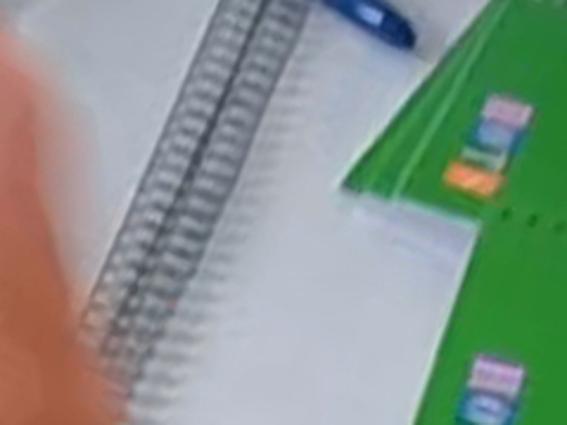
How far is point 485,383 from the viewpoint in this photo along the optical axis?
40.4 centimetres

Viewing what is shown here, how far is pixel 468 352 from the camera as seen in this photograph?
16.10 inches

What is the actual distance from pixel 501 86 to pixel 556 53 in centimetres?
1.7

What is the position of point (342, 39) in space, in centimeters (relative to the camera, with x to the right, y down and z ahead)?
(1.6, -4.6, 48.9)

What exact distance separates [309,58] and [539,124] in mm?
70

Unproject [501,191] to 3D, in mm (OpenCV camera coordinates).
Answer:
(51, -5, 430)

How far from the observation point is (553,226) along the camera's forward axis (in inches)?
16.57

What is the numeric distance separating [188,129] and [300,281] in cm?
5.4

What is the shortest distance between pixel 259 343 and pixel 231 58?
8.8 cm

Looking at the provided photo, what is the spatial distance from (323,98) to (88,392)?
10.56 inches

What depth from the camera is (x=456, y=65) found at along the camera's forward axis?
1.539ft

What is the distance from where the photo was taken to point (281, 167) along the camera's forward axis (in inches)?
18.21

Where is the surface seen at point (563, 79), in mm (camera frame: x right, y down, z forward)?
(69, -33, 454)

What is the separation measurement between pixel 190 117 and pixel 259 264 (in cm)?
4.8

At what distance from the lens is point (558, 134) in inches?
17.44

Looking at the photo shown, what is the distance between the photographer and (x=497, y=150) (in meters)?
0.443

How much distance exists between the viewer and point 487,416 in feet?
1.317

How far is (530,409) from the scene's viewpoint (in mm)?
401
